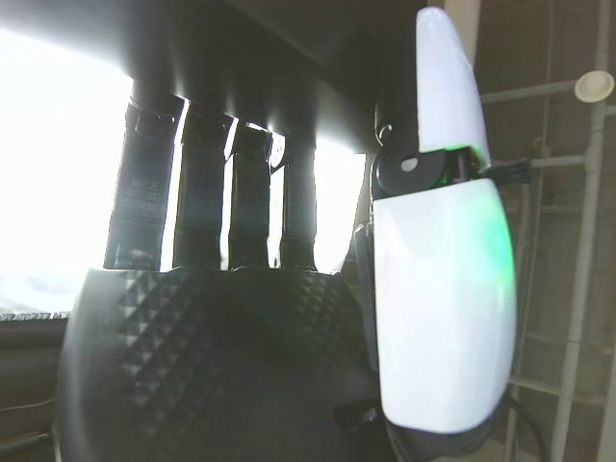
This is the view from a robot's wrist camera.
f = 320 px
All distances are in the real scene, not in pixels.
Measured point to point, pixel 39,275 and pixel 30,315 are 0.043 meters apart.
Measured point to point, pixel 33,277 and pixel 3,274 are 0.025 meters apart.
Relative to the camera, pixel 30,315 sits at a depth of 0.328 meters.
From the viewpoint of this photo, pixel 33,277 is 0.325 meters away.
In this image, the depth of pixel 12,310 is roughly 0.313 meters.
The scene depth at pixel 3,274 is 0.305 meters.
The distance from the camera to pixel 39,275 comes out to 0.329 meters.
